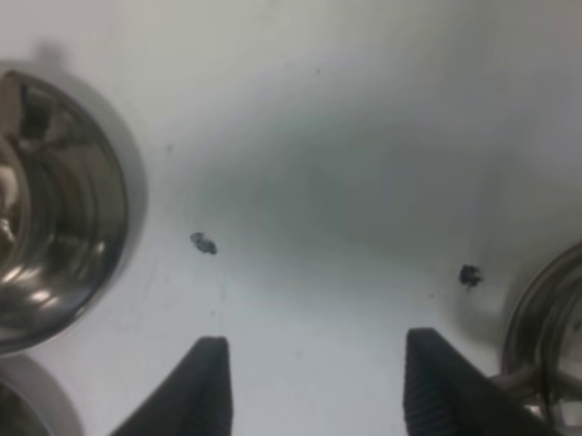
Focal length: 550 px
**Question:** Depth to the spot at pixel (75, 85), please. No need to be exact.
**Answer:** 0.19 m

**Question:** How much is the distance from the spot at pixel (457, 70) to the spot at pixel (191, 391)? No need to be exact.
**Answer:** 0.15 m

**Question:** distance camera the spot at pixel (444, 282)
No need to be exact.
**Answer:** 0.19 m

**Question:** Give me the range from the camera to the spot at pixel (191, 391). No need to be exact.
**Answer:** 0.09 m

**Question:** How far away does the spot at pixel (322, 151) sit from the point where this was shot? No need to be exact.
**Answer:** 0.19 m

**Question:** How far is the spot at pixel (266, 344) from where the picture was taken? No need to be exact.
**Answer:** 0.19 m

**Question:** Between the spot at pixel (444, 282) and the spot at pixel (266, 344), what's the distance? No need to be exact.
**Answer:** 0.06 m

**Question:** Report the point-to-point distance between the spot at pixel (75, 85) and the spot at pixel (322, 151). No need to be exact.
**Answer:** 0.09 m

